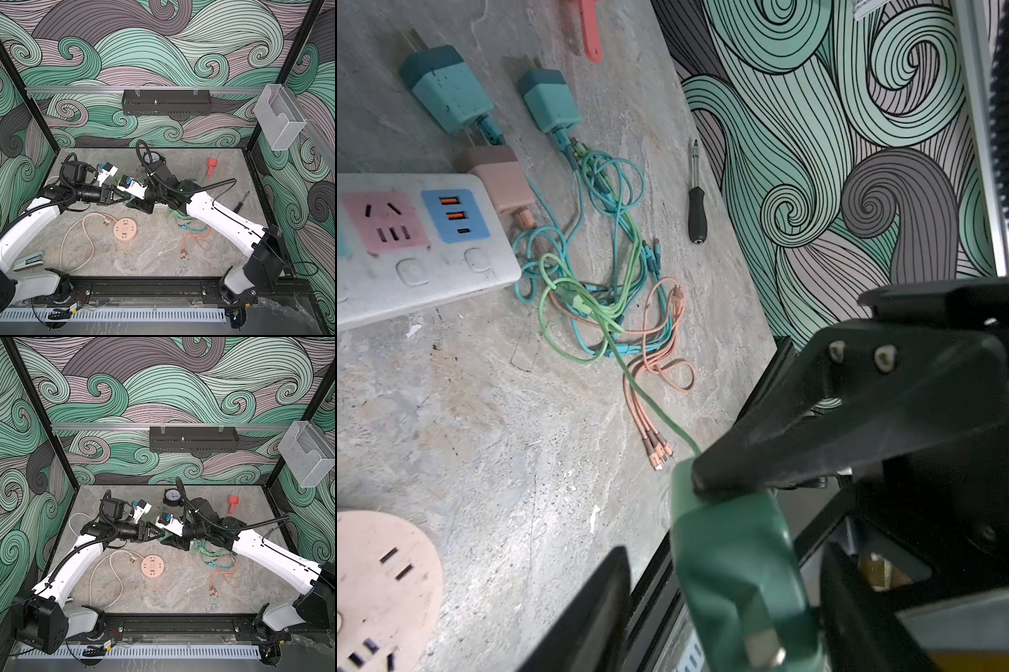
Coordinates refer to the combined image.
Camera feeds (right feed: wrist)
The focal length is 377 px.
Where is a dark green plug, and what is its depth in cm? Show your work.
Location: (737, 570)
Endpoints: (681, 589), (794, 553)
Apparent size = √((794 - 681)² + (589 - 553)²) = 119 px
Real size ≈ 2.5 cm
Depth = focal length × real size / apparent size = 377 × 2.5 / 119 = 7.9 cm
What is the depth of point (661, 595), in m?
0.393
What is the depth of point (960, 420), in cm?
9.2
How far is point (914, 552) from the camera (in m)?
0.120
